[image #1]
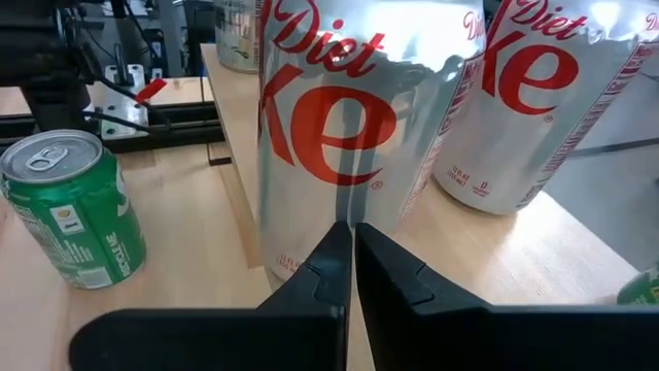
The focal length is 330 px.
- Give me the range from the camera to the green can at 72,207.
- 0.212 meters
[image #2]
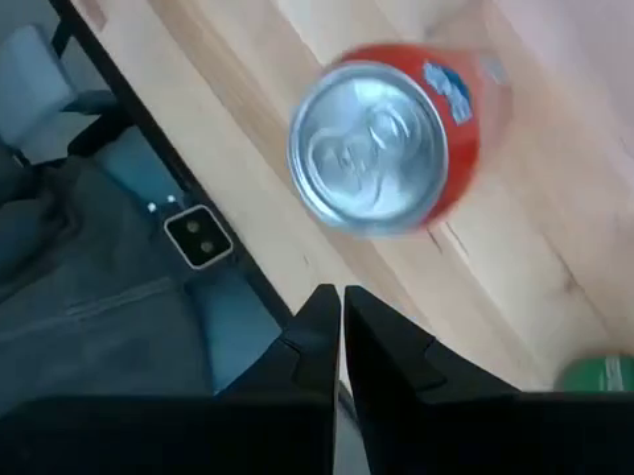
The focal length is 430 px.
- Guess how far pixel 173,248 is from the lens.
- 0.303 meters
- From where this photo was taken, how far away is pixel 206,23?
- 0.285 meters
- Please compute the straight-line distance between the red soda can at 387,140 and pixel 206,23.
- 0.219 meters
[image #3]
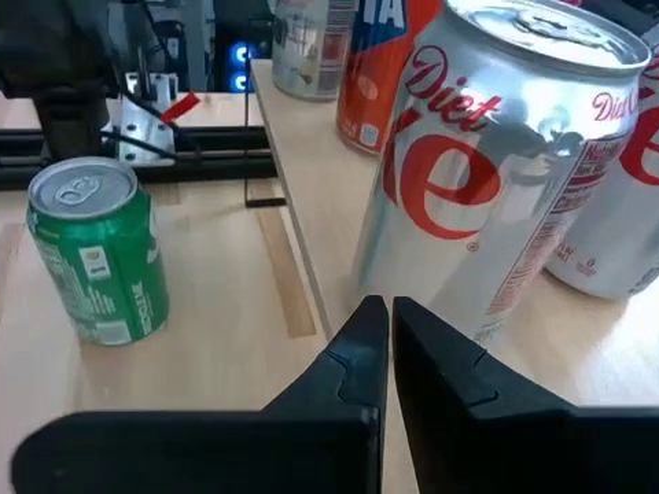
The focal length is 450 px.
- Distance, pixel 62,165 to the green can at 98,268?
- 0.065 meters
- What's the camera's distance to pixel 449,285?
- 0.137 meters
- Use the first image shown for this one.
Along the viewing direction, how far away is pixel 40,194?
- 0.202 meters
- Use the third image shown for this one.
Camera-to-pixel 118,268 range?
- 0.268 meters
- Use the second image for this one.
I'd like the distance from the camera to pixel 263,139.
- 0.294 meters
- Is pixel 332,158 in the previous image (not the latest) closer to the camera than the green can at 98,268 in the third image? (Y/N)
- Y
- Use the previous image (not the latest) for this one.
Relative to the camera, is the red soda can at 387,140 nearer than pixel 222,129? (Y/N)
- Y
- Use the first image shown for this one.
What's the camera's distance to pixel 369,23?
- 0.081 meters
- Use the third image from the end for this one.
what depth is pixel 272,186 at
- 0.110 meters
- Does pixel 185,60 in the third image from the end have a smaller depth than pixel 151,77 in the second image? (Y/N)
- N
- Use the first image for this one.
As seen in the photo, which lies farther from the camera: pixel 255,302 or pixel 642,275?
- pixel 255,302
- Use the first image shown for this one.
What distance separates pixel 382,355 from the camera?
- 0.076 meters
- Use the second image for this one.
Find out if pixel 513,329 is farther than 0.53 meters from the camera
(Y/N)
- N
